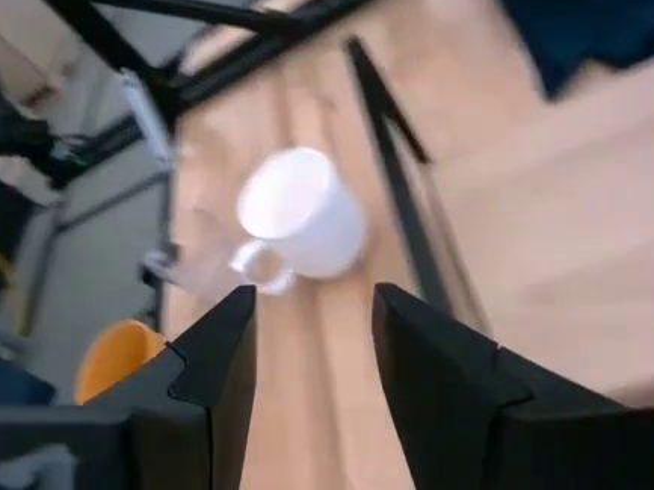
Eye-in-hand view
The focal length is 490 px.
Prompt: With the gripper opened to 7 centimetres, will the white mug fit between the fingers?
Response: no

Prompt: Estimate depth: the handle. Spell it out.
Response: forty-four centimetres

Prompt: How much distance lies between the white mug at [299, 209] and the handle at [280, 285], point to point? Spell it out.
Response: nine centimetres

